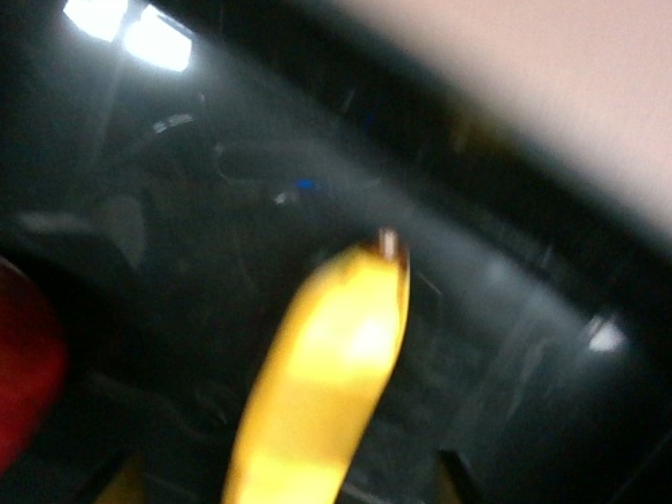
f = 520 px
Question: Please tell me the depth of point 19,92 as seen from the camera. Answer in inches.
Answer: About 6.8 in from the camera.

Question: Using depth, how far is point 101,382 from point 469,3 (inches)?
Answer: It's about 7.2 in.

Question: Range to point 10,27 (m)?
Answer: About 0.170 m.

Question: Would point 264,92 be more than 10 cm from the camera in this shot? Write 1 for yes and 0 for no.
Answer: 1

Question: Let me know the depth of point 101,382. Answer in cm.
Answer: Point 101,382 sits about 19.1 cm away.

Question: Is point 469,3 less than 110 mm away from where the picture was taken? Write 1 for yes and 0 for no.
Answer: 0

